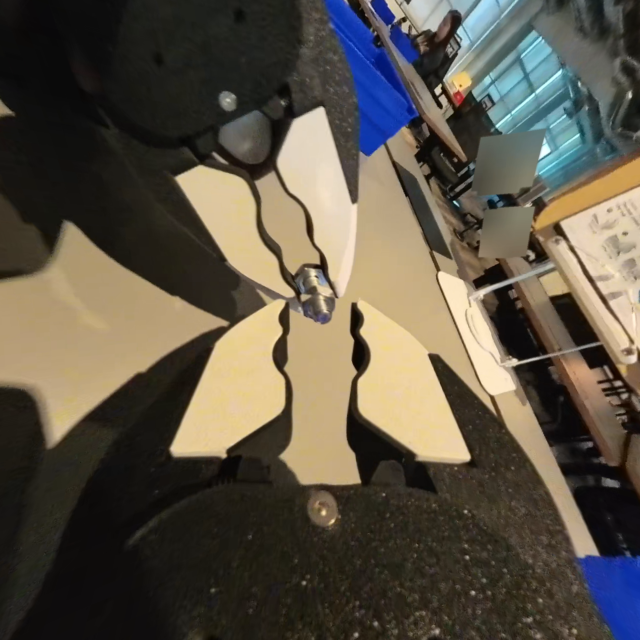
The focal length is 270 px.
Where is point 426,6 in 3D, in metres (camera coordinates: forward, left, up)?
(4.812, -1.902, 5.612)

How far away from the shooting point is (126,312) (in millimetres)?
154

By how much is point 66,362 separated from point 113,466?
106 millimetres

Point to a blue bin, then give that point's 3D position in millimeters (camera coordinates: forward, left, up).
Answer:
(377,86), at (399, -85, 346)

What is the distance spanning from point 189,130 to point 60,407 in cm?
13.3

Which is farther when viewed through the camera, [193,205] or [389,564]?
[193,205]

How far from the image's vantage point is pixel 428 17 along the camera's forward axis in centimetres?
491.1

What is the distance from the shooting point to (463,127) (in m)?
3.085

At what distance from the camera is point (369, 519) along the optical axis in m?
0.047

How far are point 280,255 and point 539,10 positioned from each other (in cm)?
846.1

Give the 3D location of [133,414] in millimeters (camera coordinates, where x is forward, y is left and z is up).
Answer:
(138, 95, -49)

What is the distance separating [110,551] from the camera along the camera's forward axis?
4.6 cm

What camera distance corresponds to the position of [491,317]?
215.3 cm

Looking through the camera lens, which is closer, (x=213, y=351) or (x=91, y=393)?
(x=213, y=351)

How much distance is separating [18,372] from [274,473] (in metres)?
0.137

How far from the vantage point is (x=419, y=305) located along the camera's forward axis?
1.289 feet

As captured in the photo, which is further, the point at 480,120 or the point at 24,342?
the point at 480,120

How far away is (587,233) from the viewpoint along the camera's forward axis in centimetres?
42.9
